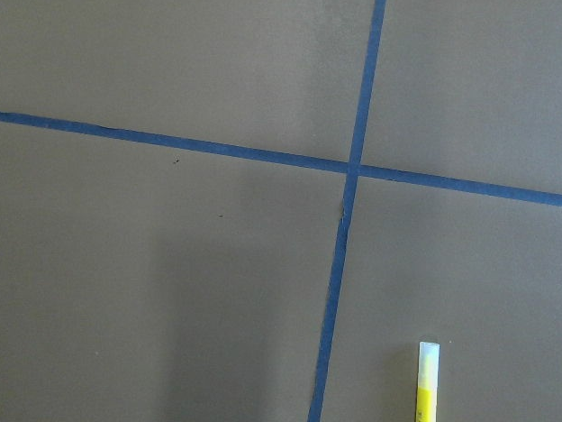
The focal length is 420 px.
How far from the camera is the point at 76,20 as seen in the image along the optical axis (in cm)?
40.2

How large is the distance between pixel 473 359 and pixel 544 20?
1.009 feet

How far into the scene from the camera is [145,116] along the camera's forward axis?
38.9cm

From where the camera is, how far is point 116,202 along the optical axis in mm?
383

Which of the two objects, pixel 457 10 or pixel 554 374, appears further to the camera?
pixel 457 10

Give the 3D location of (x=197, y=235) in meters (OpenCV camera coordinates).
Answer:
(-0.075, 0.022, 0.375)

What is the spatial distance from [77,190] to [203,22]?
0.196 m

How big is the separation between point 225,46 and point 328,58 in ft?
0.317

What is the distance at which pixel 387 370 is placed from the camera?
13.94 inches

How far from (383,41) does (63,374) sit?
16.40 inches

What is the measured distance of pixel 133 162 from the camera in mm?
385

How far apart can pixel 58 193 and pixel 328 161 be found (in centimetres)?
25.1

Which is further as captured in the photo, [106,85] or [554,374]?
[106,85]

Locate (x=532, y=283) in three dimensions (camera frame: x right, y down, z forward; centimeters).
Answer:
(21.5, 6.2, 35.3)

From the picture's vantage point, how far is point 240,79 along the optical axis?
38.6 cm

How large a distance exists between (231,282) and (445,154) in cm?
22.1

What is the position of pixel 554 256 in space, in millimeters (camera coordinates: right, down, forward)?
(234, 39, 354)

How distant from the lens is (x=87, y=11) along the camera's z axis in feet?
1.320

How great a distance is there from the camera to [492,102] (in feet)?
1.211

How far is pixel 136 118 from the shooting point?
38.9 centimetres

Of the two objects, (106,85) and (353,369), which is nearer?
(353,369)
